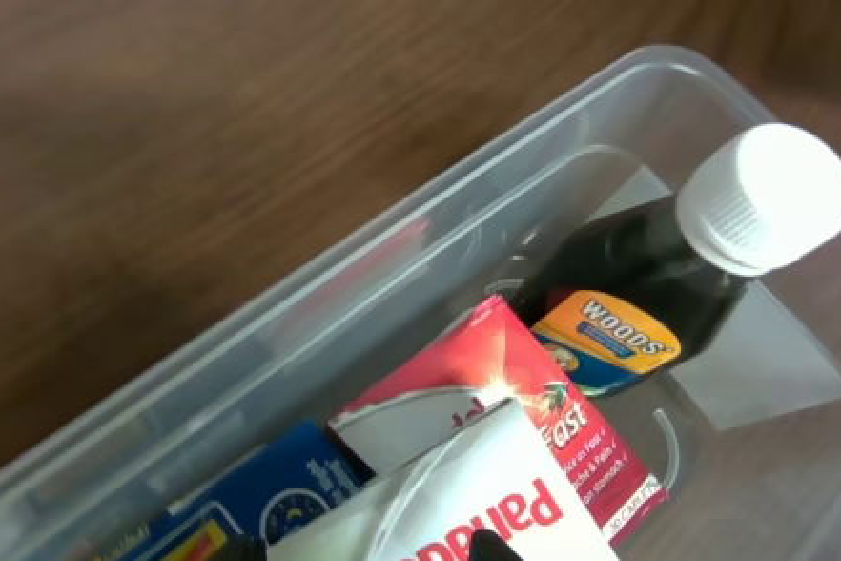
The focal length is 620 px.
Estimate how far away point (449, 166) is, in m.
0.260
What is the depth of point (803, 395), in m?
0.192
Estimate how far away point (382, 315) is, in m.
0.200
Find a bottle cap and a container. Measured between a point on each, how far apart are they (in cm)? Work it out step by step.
Bottle cap: at (767, 199), depth ≈ 13.1 cm
Container: at (792, 556), depth ≈ 22.7 cm
Gap in the image plane ≈ 13.3 cm
Depth gap = 22.7 - 13.1 = 9.6 cm
Distance = √(gap in the image plane² + depth gap²) = √(13.3² + 9.6²) = 16.4 cm
